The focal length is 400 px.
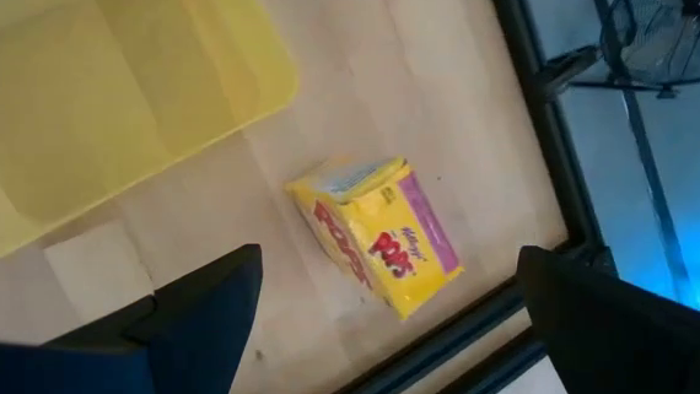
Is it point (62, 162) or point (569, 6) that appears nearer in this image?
point (62, 162)

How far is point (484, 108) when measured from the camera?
0.347 metres

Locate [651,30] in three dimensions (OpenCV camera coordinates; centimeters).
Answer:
(99.3, -55.0, 128.2)

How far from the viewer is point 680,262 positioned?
1.704 meters

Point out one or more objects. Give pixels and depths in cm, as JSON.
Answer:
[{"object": "yellow carton", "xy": [377, 253], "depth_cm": 18.6}, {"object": "yellow tray", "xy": [101, 87], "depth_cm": 25.1}]

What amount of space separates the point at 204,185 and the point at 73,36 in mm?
119

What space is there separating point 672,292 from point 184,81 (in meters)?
2.146

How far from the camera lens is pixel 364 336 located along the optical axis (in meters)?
0.318

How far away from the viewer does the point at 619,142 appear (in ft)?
5.073

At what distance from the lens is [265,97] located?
0.285 meters

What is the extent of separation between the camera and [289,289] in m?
0.297

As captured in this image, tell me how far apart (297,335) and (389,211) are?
161 mm

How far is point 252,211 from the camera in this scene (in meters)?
0.285

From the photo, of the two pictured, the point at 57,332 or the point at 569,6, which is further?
the point at 569,6

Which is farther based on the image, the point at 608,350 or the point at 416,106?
the point at 416,106

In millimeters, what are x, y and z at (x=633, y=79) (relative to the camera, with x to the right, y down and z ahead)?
(933, -388, 1285)

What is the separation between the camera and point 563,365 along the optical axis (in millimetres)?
87
